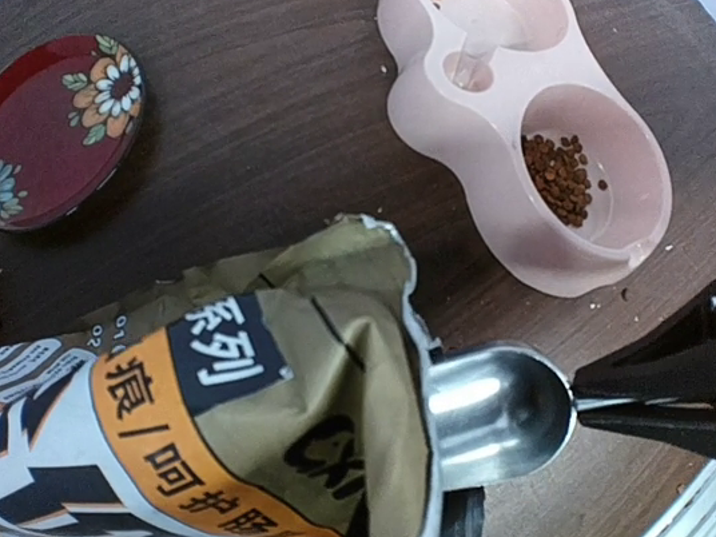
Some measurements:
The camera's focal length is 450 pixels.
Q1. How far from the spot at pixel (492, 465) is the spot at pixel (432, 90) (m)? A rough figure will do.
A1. approximately 0.21 metres

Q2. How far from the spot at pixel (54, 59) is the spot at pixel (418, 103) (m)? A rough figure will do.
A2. approximately 0.28 metres

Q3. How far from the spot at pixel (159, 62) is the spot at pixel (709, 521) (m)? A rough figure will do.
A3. approximately 0.59 metres

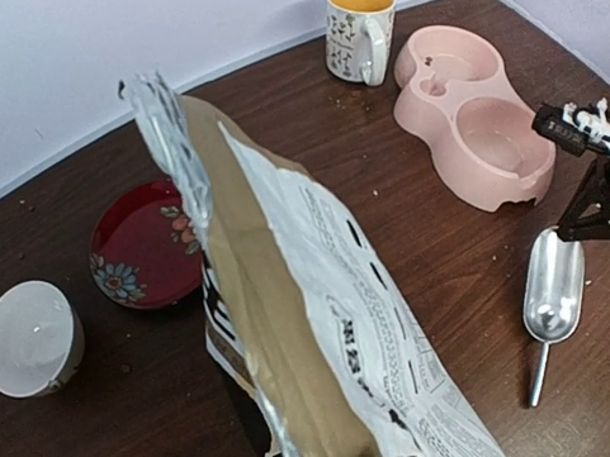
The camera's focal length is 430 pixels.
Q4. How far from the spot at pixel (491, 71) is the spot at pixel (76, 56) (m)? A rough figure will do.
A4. approximately 0.56 metres

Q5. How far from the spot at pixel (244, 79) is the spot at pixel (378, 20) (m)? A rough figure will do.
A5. approximately 0.21 metres

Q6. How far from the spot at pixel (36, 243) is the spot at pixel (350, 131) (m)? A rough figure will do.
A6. approximately 0.42 metres

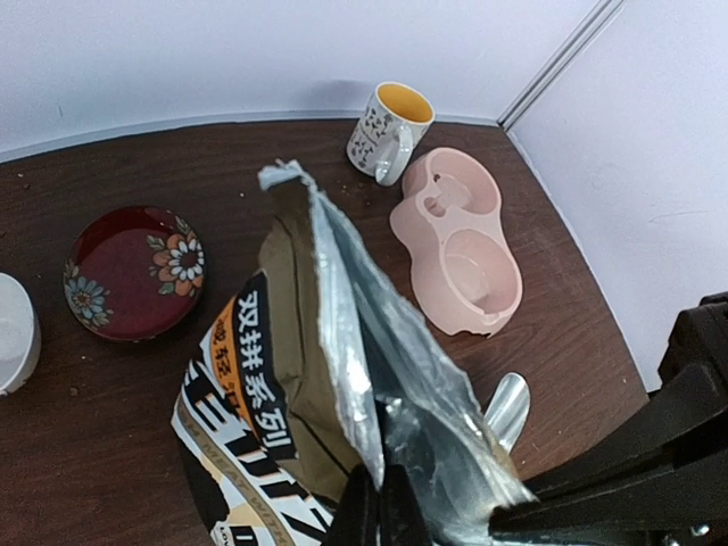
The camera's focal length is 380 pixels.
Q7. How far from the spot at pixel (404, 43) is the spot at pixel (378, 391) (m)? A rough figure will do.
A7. approximately 0.59 metres

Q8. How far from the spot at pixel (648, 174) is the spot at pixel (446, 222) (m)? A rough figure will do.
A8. approximately 0.47 metres

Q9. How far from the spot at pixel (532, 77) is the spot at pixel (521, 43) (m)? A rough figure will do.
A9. approximately 0.13 metres

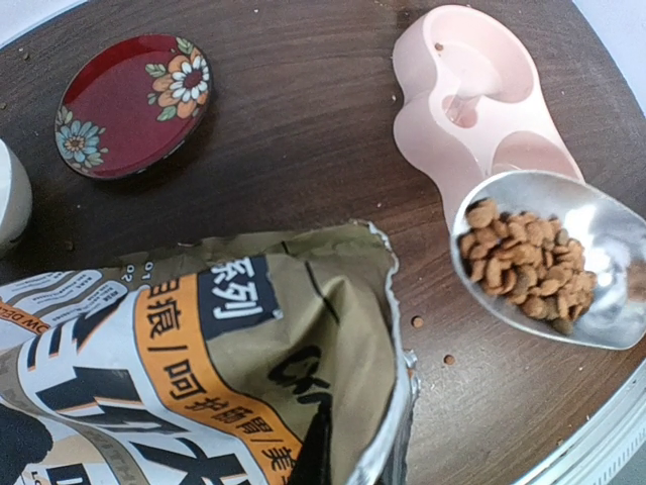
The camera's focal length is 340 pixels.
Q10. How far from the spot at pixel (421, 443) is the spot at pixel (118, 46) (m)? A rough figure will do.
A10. approximately 0.47 metres

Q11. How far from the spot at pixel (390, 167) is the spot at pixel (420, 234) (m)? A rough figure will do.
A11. approximately 0.07 metres

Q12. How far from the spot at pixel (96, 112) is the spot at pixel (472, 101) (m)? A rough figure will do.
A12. approximately 0.35 metres

